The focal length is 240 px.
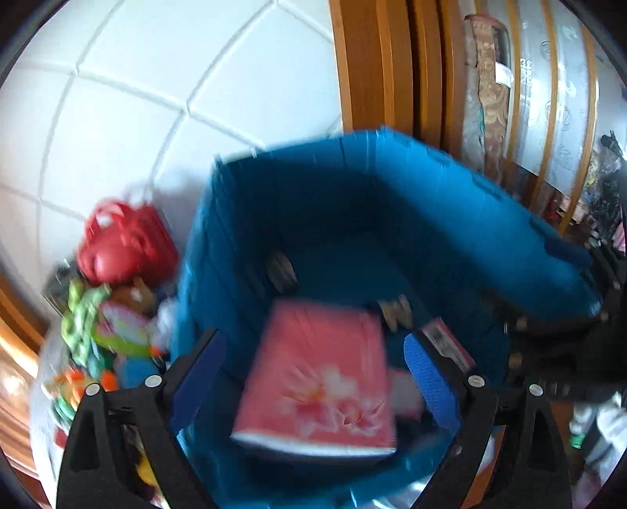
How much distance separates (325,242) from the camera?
65.7cm

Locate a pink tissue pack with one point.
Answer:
(314, 376)

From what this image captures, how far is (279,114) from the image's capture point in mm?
596

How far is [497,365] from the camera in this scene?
0.280 meters

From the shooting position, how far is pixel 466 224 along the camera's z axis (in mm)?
321

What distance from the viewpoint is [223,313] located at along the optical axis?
219 mm

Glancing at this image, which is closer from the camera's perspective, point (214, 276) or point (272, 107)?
point (214, 276)

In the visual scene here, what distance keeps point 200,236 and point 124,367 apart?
0.358m

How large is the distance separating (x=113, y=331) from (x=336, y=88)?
0.862 m

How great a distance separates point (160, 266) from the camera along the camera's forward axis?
56.4cm

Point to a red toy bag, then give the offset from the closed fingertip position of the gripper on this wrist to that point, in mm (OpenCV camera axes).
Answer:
(125, 243), offset (-475, -91, 346)

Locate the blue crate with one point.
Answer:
[451, 219]

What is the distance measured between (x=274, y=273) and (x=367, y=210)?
0.299m

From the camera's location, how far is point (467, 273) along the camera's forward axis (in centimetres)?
34.0

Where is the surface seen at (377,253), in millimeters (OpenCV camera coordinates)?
(171, -32, 618)

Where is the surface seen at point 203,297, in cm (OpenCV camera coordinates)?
(-9.3, 2.7, 18.9)

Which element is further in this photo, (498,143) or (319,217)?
(498,143)

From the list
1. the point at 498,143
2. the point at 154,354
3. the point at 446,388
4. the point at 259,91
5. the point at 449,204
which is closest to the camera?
the point at 446,388

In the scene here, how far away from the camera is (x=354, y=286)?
55.0 cm

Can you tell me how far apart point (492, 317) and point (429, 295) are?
1.208ft
